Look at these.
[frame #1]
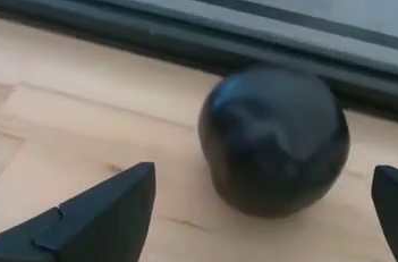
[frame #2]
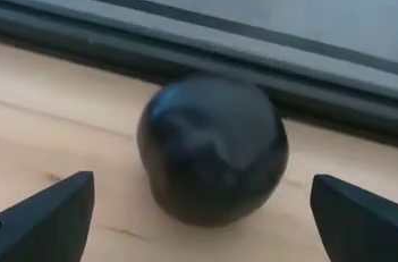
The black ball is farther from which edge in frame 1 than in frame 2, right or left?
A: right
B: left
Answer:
B
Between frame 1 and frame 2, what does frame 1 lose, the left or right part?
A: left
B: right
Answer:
B
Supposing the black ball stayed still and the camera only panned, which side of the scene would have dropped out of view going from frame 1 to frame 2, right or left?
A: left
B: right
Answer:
A
